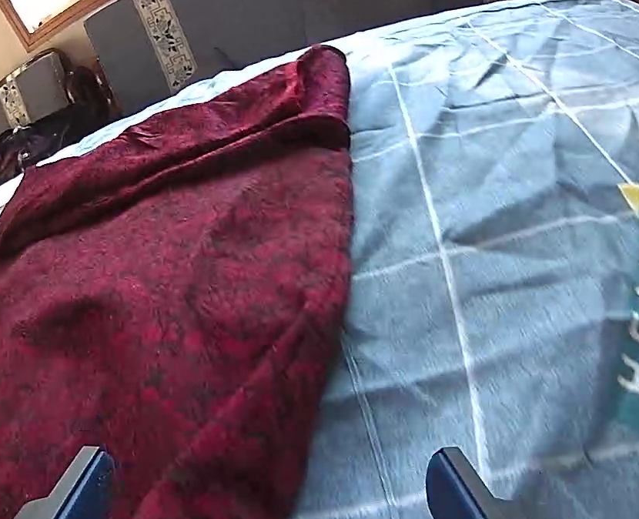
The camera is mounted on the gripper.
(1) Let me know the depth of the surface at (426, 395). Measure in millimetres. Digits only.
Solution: 189
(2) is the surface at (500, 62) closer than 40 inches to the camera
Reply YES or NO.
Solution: YES
